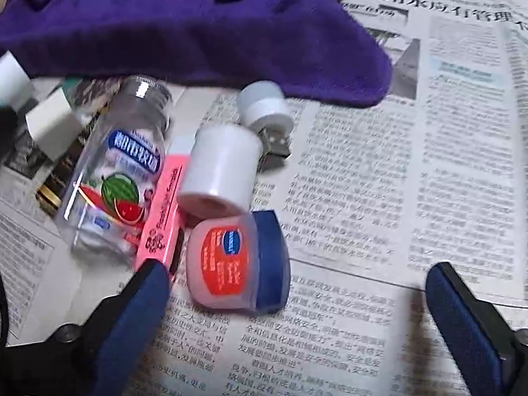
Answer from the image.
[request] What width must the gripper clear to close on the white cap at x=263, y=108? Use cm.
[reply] 2.1 cm
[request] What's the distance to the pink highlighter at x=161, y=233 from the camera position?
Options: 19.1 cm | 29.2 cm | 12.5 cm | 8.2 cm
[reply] 12.5 cm
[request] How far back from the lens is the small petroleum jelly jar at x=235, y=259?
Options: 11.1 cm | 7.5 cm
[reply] 11.1 cm
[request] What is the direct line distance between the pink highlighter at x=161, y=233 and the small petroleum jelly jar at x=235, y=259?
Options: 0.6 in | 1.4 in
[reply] 1.4 in
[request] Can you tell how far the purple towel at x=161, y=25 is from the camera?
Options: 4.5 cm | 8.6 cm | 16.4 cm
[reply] 16.4 cm
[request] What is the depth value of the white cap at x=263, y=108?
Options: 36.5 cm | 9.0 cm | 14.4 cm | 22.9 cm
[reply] 14.4 cm
